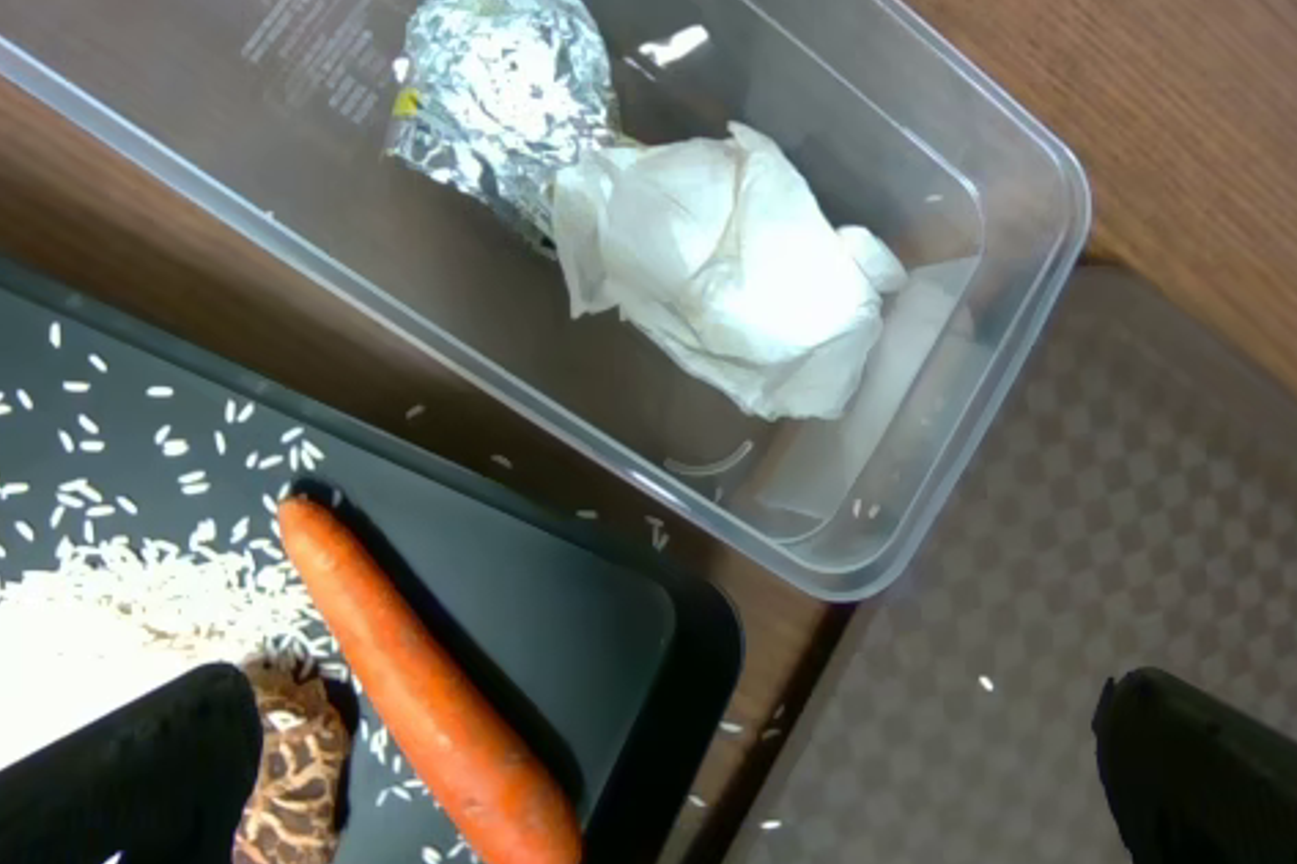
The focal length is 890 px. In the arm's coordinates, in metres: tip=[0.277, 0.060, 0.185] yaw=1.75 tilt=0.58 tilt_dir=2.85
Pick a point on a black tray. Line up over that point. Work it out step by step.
Black tray: at (536, 593)
Spot straight below the gripper: (506, 538)
Error right in the image ~ 0.009 m
Error up in the image ~ -0.018 m
Image right, in the arm's axes = (cos(yaw), sin(yaw)) = (cos(1.75), sin(1.75)) = (-0.178, 0.984)
Image up, in the arm's axes = (-sin(yaw), cos(yaw)) = (-0.984, -0.178)
Move = error right * image right + error up * image up = 0.009 * (-0.178, 0.984) + (-0.018) * (-0.984, -0.178) = (0.016, 0.012) m
Target = tip + move = (0.277, 0.060) + (0.016, 0.012) = (0.293, 0.072) m
Length of the move = sqrt(0.016**2 + 0.012**2) = 0.02000 m
Lined up to begin with (within 0.02 m)? 0.02000 >= 0.02, so no
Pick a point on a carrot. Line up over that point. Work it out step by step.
Carrot: at (500, 796)
Spot straight below the gripper: (506, 538)
Error right in the image ~ -0.004 m
Error up in the image ~ -0.070 m
Image right, in the arm's axes = (cos(yaw), sin(yaw)) = (cos(1.75), sin(1.75)) = (-0.178, 0.984)
Image up, in the arm's axes = (-sin(yaw), cos(yaw)) = (-0.984, -0.178)
Move = error right * image right + error up * image up = -0.004 * (-0.178, 0.984) + (-0.070) * (-0.984, -0.178) = (0.070, 0.009) m
Target = tip + move = (0.277, 0.060) + (0.070, 0.009) = (0.347, 0.069) m
Length of the move = sqrt(0.070**2 + 0.009**2) = 0.071 m
Lined up to begin with (within 0.02 m)? 0.071 >= 0.02, so no
